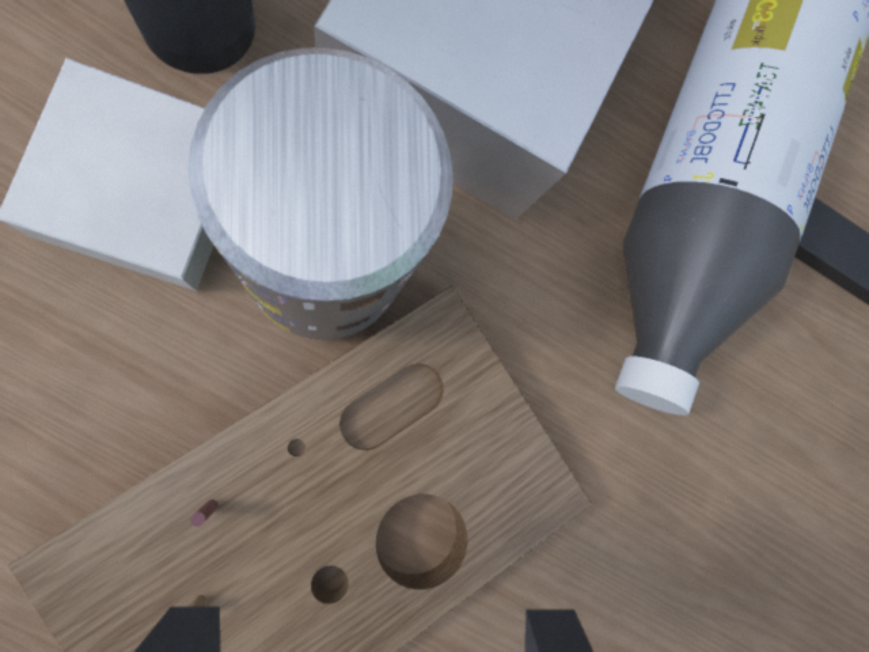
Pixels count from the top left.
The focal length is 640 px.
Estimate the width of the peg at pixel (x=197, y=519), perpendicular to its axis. roughly 0.5 cm
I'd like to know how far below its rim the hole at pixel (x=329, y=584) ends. roughly 1.6 cm
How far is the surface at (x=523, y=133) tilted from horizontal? roughly 0 degrees
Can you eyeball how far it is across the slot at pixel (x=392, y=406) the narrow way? roughly 2.1 cm
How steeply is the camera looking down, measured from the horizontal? roughly 78 degrees
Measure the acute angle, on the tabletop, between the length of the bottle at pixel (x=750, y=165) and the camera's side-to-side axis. roughly 67 degrees
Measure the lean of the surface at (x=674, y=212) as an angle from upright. roughly 35 degrees
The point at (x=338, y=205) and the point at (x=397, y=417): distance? roughly 12.4 cm
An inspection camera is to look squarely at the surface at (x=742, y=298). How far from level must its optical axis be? roughly 57 degrees
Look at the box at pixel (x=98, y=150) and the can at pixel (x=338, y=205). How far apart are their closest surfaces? roughly 1.3 cm
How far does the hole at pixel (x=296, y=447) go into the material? roughly 0.5 cm
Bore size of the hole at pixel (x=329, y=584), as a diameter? roughly 1.4 cm
